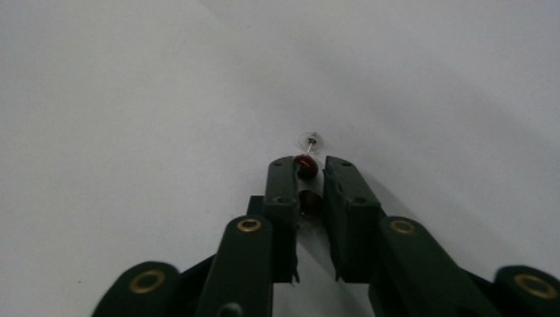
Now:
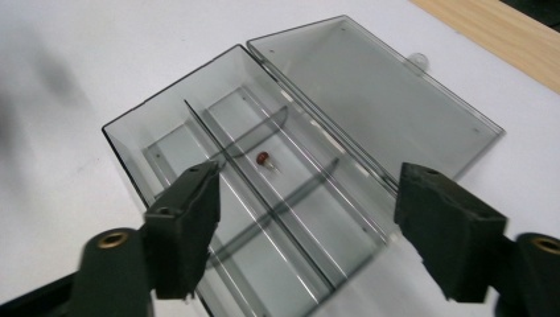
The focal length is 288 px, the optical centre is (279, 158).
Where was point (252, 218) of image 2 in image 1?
out of view
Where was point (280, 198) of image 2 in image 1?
out of view
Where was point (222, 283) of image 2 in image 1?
out of view
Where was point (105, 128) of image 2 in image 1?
out of view
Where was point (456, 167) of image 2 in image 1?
out of view
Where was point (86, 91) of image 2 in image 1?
out of view
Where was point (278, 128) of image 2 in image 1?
out of view
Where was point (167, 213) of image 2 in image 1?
on the gripper
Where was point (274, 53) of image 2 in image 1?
out of view
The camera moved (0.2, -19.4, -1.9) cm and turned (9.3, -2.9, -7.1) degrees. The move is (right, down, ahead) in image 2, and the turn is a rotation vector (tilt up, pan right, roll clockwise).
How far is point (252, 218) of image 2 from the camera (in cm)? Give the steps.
Same point in image 1: out of view, so can't triangulate
Estimated depth ≈ 21.3 cm
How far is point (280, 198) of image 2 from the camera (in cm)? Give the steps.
Same point in image 1: out of view, so can't triangulate
Estimated depth ≈ 21.7 cm
